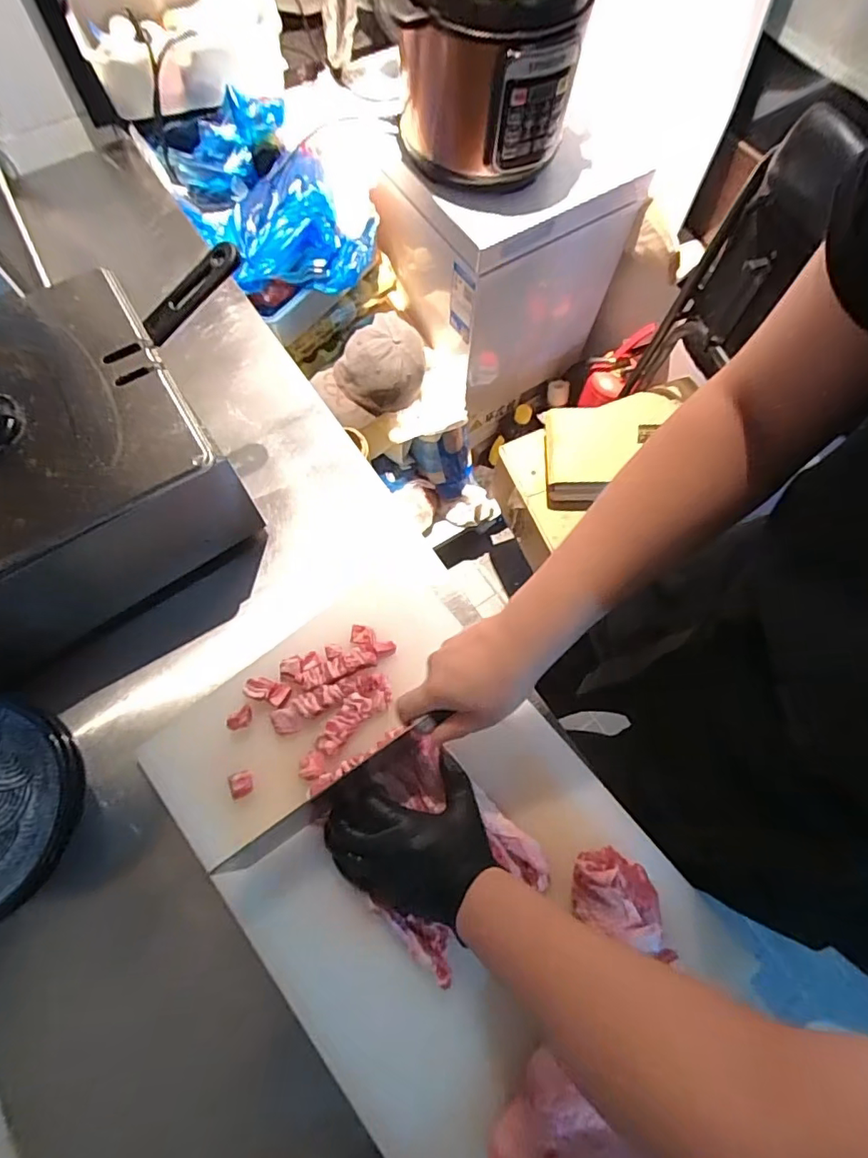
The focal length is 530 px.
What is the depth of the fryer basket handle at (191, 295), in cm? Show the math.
Endpoints: (235, 248), (148, 337)
Real size ≈ 12.3 cm
Apparent size = √((235 − 148)² + (337 − 248)²) = 124 px
Depth = focal length × real size / apparent size = 530 × 12.3 / 124 = 52.6 cm
